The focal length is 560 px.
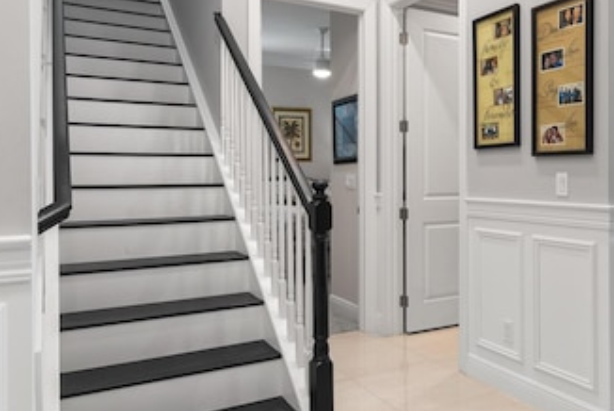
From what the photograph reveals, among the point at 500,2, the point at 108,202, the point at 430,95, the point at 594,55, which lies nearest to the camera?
the point at 594,55

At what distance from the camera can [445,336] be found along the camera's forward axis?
156 inches

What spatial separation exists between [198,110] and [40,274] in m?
2.39

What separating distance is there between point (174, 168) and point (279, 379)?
1629 mm

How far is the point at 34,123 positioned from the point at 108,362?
4.33 feet

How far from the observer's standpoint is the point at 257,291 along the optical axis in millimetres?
2863

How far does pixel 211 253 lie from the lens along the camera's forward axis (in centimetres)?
315

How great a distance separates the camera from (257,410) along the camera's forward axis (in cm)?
241

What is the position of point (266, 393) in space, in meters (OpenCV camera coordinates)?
(-0.16, 0.80, 2.53)

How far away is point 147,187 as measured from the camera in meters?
3.36

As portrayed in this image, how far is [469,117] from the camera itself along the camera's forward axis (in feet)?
10.2

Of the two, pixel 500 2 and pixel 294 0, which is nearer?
pixel 500 2

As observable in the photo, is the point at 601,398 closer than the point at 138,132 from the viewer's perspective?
Yes

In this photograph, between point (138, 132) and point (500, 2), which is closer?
point (500, 2)

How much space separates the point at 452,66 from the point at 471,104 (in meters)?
1.12

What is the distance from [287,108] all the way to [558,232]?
6440 millimetres

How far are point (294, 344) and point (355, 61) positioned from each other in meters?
2.74

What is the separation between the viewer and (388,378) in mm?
3216

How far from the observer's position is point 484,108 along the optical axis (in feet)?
9.73

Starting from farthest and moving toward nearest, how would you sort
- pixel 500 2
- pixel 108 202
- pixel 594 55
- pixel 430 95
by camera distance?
pixel 430 95, pixel 108 202, pixel 500 2, pixel 594 55

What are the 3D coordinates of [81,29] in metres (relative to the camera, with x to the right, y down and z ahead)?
(-1.72, -1.38, 4.56)

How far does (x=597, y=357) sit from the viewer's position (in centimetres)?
234

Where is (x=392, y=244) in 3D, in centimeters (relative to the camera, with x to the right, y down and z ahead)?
(61, 26, 392)
